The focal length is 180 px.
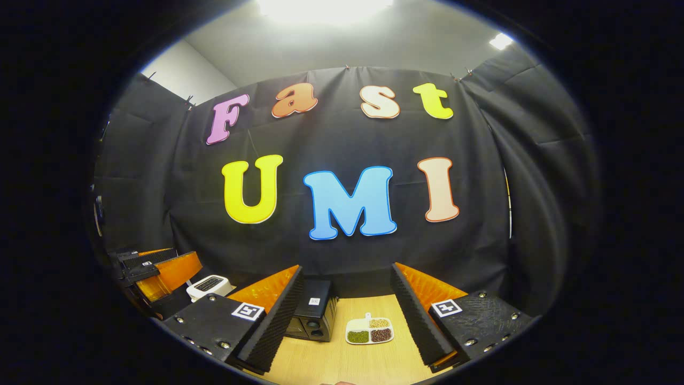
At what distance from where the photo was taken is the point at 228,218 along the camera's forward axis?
2.114ft

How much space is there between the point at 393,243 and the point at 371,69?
948mm

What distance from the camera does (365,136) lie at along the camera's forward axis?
0.609m

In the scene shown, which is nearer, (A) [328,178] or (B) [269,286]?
(B) [269,286]

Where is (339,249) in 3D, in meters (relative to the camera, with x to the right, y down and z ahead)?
(-0.012, 0.230, 0.618)

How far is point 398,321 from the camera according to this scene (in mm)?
433

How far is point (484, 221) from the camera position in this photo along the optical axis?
541 millimetres

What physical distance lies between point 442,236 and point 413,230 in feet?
0.435

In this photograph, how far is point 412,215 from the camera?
0.593m

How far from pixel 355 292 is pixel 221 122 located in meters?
1.136

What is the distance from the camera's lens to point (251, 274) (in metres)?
0.638

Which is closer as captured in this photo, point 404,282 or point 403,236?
point 404,282

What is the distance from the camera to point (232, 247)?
24.98 inches

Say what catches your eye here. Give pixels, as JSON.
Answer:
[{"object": "food tray", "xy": [369, 332]}, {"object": "light wooden table", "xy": [369, 356]}]

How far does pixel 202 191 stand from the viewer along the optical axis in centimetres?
60.9

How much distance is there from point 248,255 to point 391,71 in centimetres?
123.4

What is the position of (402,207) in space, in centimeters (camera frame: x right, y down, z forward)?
(21.8, 4.7, 59.6)
